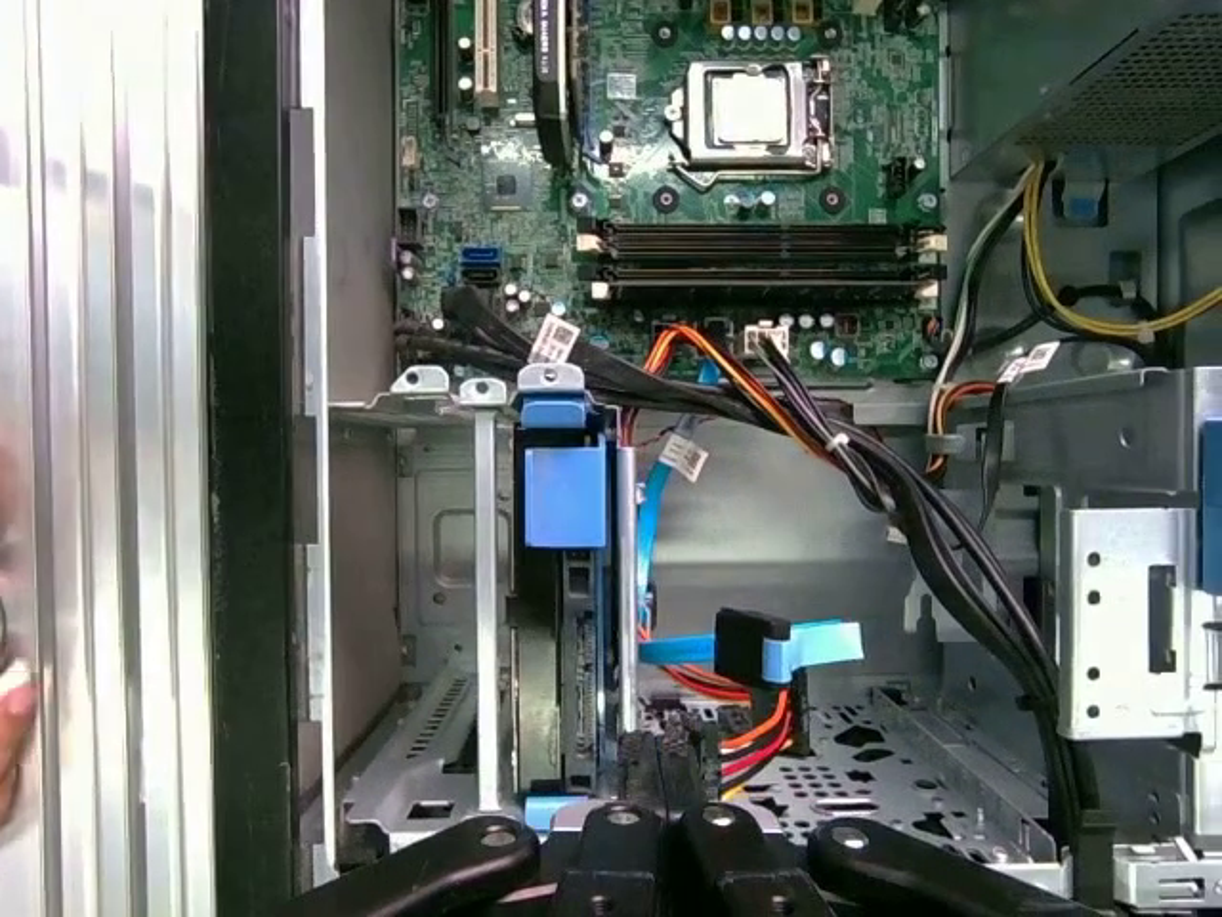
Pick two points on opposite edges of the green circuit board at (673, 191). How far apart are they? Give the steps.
Physical span ≈ 24.2 cm
Edge pixels: (400, 191), (938, 191)
Span in the image = 938 - 400 = 538 px
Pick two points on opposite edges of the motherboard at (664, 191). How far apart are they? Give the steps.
Physical span ≈ 24.3 cm
Edge pixels: (400, 191), (940, 191)
Span in the image = 940 - 400 = 540 px
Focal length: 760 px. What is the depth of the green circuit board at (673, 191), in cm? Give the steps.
Distance from the camera = focal length × physical span / span in the image = 760 × 24.2 / 538 = 34.2 cm
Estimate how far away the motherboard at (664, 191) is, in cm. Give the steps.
Distance from the camera = focal length × physical span / span in the image = 760 × 24.3 / 540 = 34.2 cm
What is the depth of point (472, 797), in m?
0.216
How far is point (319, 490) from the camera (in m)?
0.187
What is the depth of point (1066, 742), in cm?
21.9
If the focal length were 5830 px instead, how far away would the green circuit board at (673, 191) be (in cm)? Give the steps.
Distance from the camera = focal length × physical span / span in the image = 5830 × 24.2 / 538 = 262.2 cm
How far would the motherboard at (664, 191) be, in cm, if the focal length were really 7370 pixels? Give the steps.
Distance from the camera = focal length × physical span / span in the image = 7370 × 24.3 / 540 = 331.6 cm
